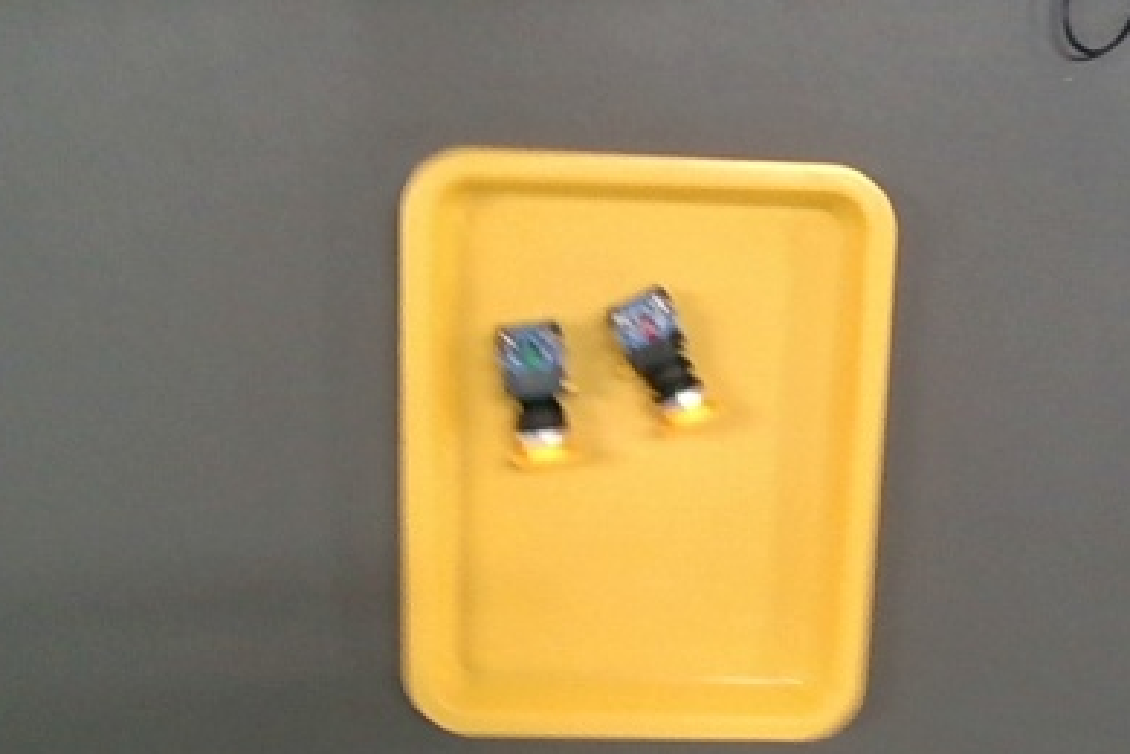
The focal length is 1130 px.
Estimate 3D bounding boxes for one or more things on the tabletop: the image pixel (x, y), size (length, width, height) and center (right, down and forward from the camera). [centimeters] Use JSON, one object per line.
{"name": "yellow tray", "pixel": [717, 581], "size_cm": [33.5, 26.8, 2.9], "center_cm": [4.4, 4.7, 64.1]}

